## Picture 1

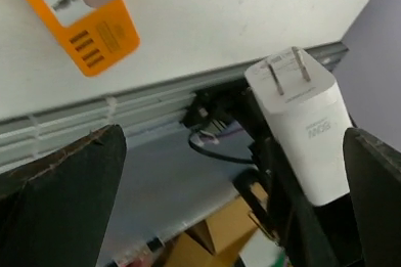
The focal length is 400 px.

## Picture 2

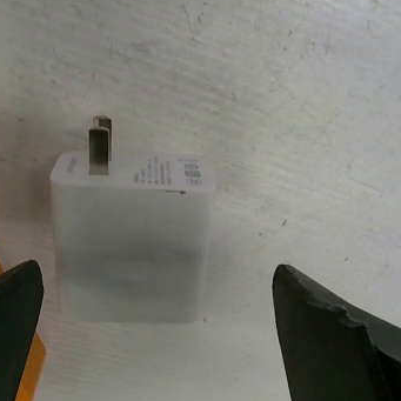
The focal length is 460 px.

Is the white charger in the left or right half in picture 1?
right
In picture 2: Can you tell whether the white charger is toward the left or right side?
left
